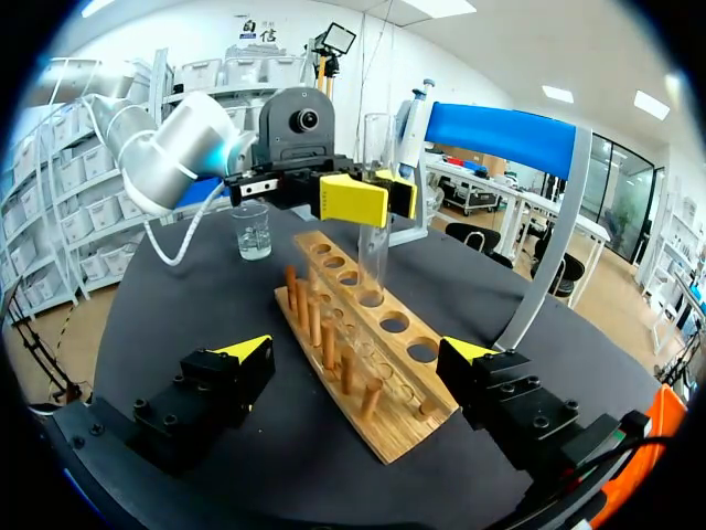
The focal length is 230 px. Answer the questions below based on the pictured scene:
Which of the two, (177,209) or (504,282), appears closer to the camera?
(504,282)

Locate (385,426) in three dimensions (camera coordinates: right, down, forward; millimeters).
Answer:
(22, 134, 148)

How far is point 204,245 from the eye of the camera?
411 mm

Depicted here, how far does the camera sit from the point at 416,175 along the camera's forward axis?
1.340 ft

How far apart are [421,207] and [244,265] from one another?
1.149 ft

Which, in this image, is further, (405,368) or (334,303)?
(334,303)

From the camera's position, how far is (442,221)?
2.77 m

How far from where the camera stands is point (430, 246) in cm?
45.2

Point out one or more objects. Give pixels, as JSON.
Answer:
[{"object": "beaker", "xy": [250, 231]}, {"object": "rack", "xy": [365, 342]}]

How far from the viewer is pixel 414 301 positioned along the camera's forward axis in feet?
1.00

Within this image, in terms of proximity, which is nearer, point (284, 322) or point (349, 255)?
point (284, 322)

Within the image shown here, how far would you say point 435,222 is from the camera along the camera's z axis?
2.72 meters

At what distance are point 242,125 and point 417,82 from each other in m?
2.48

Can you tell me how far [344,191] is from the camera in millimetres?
125

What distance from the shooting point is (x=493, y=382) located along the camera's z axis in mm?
61

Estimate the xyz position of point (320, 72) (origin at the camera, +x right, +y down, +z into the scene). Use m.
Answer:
(-0.271, -1.342, 1.278)

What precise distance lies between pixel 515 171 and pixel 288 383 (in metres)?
6.30

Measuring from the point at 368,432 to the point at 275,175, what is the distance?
0.22 meters
